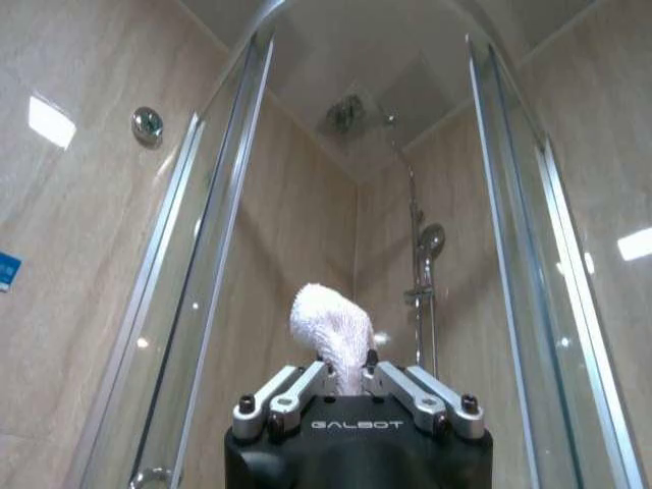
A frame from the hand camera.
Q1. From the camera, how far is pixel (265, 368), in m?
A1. Around 1.116 meters

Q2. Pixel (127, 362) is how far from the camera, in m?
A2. Around 0.827 meters

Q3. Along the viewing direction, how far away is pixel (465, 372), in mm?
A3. Around 1025 millimeters

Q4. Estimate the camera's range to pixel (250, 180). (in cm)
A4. Around 125.8 centimeters

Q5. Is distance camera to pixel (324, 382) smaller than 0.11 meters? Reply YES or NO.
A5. NO

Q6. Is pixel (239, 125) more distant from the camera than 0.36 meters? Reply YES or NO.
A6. YES

